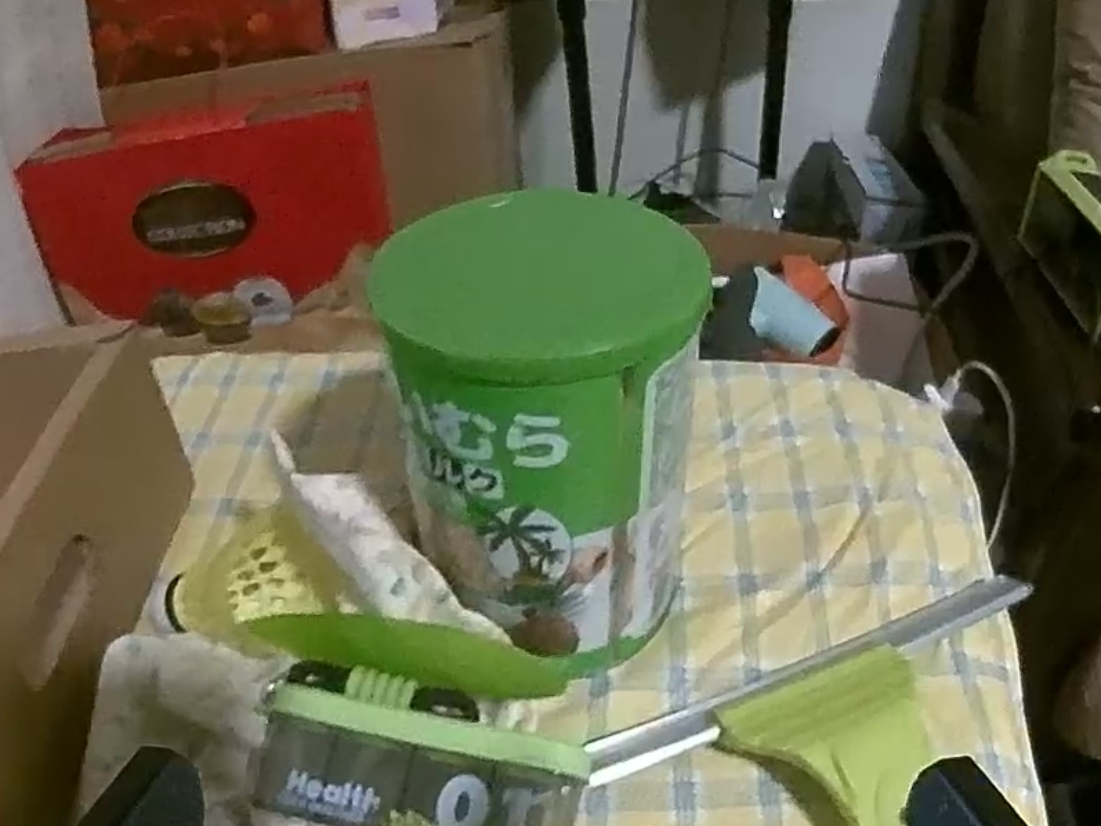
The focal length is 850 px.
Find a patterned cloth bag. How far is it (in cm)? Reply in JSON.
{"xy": [163, 699], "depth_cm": 27.6}
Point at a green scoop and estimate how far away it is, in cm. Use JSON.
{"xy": [398, 644], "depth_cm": 27.2}
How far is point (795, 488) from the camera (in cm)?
37.8
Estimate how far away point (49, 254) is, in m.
0.667
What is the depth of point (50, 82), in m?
0.617
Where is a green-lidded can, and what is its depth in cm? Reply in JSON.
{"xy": [543, 437], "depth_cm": 22.9}
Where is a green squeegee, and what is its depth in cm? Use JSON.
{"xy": [833, 747], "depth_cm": 25.8}
